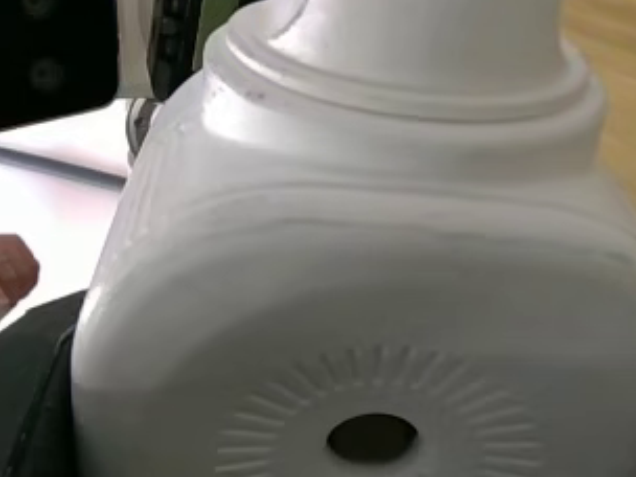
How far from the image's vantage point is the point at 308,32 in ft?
0.23

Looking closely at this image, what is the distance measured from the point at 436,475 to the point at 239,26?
0.153 feet

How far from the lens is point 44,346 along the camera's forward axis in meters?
0.08

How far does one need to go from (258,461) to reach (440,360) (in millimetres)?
19

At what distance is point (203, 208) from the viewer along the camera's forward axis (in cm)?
6.5

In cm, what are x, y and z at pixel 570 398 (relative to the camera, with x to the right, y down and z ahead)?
(2.2, 1.4, 7.1)

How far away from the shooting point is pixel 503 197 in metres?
0.07

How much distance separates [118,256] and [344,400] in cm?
2.3

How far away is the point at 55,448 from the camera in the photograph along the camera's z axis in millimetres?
69

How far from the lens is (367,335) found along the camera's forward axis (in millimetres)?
67

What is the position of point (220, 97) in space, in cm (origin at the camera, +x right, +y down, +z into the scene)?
(-0.9, -1.3, 7.5)

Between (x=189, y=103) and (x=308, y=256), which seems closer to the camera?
(x=308, y=256)

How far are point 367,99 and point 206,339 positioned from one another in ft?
0.08

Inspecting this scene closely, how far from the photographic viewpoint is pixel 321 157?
67 mm

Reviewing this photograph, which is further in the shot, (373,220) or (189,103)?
(189,103)

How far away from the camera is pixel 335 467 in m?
0.08

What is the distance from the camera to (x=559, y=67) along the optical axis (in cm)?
7.2

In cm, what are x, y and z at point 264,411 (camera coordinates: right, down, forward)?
(-0.5, 1.5, 7.0)
